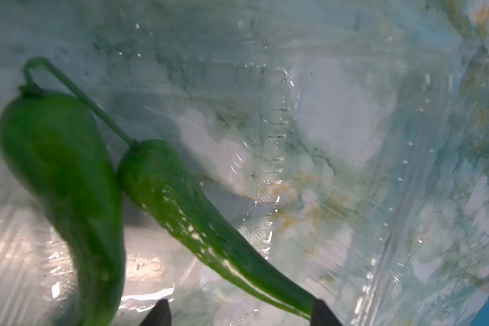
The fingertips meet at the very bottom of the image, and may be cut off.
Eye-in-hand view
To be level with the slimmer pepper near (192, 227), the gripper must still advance 1.4 centimetres.
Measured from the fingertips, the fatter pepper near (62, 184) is 6.8 centimetres away.
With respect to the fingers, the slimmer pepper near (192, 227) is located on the left.
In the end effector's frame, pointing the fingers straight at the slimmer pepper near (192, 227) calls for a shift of 1.5 centimetres to the left and 2.5 centimetres up.
